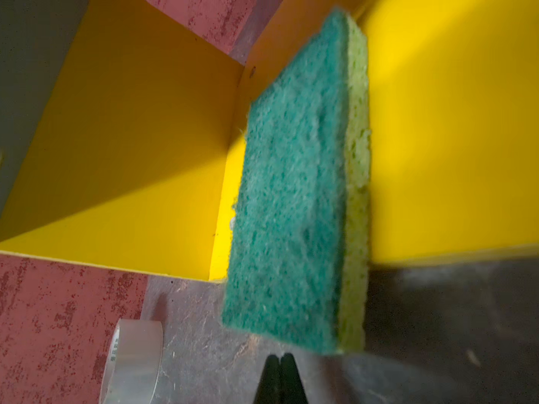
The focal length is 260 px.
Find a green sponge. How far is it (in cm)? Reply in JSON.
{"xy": [297, 266], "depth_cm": 8.6}
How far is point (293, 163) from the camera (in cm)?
10.1
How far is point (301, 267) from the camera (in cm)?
8.4
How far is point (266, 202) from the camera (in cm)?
11.1
